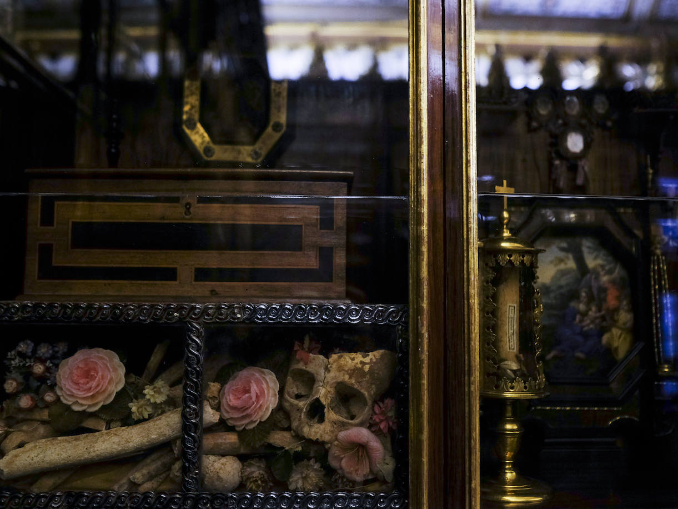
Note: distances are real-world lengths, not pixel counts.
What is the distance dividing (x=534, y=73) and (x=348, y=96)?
368 millimetres

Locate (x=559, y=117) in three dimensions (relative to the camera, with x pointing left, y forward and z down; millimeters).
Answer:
(-425, 1209, -264)

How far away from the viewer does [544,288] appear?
1122 mm

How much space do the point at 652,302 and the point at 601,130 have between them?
1.13ft

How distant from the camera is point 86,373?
0.96 metres

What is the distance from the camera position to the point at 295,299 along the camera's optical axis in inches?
37.7

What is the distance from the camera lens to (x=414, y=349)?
2.99 feet

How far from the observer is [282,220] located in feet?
3.23

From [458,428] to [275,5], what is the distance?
769 mm

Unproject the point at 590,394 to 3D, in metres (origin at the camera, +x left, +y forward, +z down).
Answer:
(-0.46, 1.13, 0.25)

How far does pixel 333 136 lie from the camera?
1.06 metres

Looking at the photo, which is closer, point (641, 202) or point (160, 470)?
point (160, 470)

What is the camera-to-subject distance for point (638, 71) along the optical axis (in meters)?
1.23

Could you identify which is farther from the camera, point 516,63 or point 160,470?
point 516,63

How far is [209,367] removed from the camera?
0.95 m

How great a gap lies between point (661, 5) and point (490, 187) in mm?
564

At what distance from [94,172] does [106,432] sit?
404mm

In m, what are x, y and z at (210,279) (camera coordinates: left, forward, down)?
(0.20, 0.97, 0.04)

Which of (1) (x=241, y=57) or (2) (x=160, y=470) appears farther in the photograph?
(1) (x=241, y=57)

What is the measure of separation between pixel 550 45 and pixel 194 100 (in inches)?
26.0

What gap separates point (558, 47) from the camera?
1.17 m
